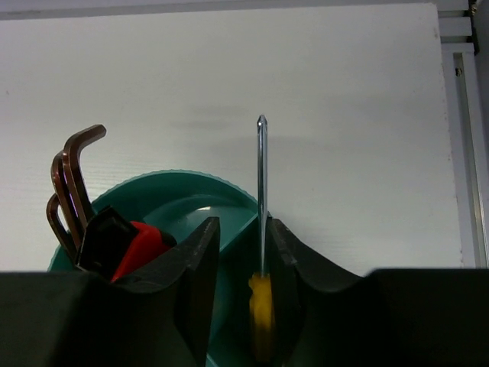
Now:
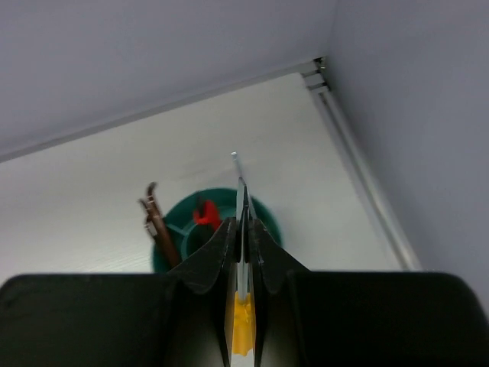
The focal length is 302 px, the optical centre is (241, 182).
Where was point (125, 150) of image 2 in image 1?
[116, 57]
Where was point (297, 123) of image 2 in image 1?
[400, 94]
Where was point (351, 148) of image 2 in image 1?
[476, 166]
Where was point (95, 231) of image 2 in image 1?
[38, 166]
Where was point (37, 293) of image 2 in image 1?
on the gripper
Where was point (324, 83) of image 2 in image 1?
[469, 38]
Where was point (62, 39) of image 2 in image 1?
out of view
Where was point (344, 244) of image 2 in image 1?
hidden
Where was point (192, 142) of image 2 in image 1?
[217, 74]
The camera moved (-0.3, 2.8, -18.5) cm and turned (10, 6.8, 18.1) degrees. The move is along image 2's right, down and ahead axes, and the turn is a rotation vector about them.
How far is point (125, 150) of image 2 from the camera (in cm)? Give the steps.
Match in image 1: (116, 57)
Lens distortion: small
With the camera's turn undone = (116, 57) rotated by (-10, -6.8, -18.1) degrees = (53, 159)
Parallax in x = 53 - 125 = -72 px
Pixels from centre = 53 - 241 = -188 px
Depth = (focal length * move right - pixels from centre * move ahead) / parallax = (302 * (-0.3) - (-188) * (-18.5)) / (-72) = (-90.6 - 3478) / (-72) = -3568.6 / (-72) = 49.6 cm
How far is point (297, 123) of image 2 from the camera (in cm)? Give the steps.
Match in image 1: (400, 94)
Lens distortion: small
With the camera's turn undone = (400, 94) rotated by (-10, -6.8, -18.1) degrees = (328, 116)
Parallax in x = 328 - 297 = 31 px
Pixels from centre = 328 - 241 = 87 px
Depth = (focal length * move right - pixels from centre * move ahead) / parallax = (302 * (-0.3) - 87 * (-18.5)) / 31 = (-90.6 - (-1609.5)) / 31 = 1518.9 / 31 = 49.0 cm
